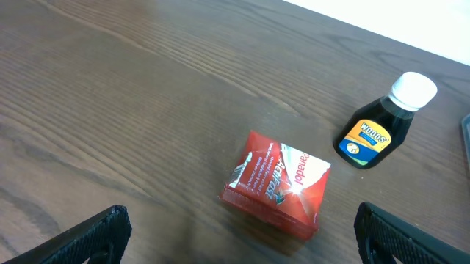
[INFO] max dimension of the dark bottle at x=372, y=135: 11cm
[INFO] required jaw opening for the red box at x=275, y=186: 8cm
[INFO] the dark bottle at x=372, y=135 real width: 5cm
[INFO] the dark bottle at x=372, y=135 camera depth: 23cm
